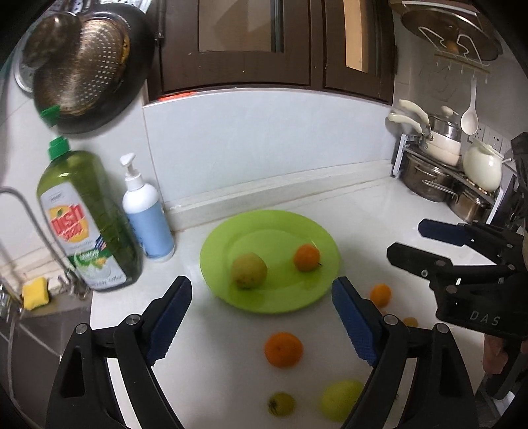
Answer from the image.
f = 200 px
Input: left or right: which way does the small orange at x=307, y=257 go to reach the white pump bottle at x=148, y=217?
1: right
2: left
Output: 2
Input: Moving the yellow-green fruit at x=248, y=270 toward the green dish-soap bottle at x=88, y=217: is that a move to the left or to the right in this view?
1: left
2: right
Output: 1
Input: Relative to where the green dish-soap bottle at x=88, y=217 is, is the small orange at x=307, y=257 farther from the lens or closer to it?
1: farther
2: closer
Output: 1
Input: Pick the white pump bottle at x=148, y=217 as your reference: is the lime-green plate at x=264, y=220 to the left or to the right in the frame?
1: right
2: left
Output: 1
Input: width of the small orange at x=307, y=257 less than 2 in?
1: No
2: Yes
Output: 2
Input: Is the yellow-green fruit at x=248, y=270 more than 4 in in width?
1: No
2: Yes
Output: 1
